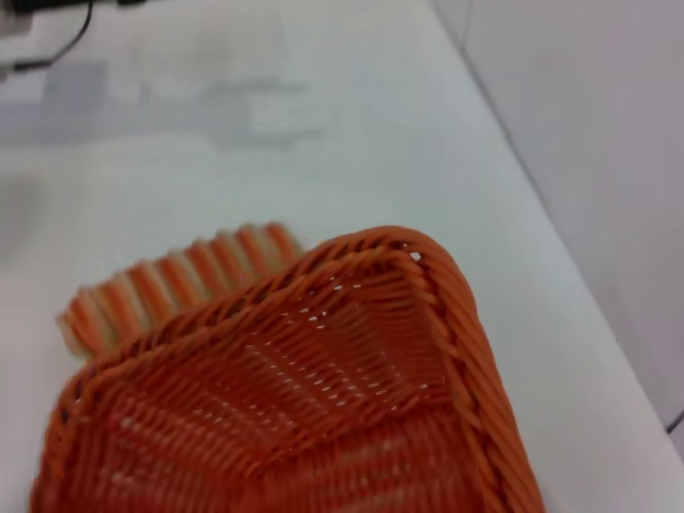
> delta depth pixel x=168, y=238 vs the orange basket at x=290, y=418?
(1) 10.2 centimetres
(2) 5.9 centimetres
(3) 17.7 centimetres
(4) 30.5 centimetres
1
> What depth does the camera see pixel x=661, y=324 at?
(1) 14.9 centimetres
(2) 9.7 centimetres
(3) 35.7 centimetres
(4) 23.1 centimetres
3
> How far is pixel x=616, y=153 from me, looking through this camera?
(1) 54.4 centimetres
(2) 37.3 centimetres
2
